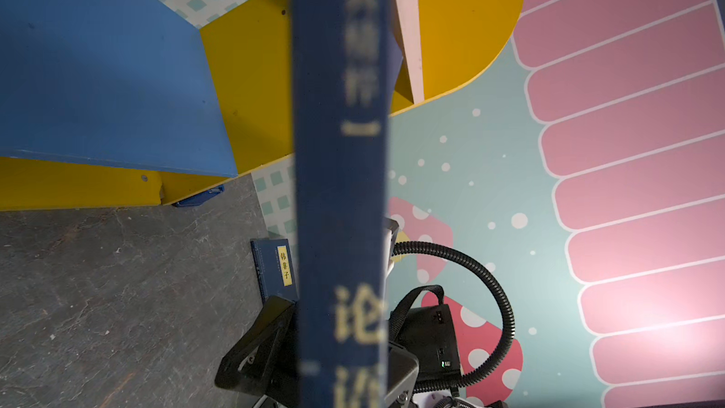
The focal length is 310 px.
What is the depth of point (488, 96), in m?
0.626
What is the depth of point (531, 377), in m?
0.657
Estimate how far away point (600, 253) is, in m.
0.597
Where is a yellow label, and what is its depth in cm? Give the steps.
Position in the image: (282, 249)
Edge pixels: (281, 246), (288, 285)
Apparent span = √((288 − 281)² + (285 − 246)²) = 40 px
Actual span ≈ 9.3 cm
Distance from the camera = focal length × actual span / apparent span = 310 × 9.3 / 40 = 72.1 cm
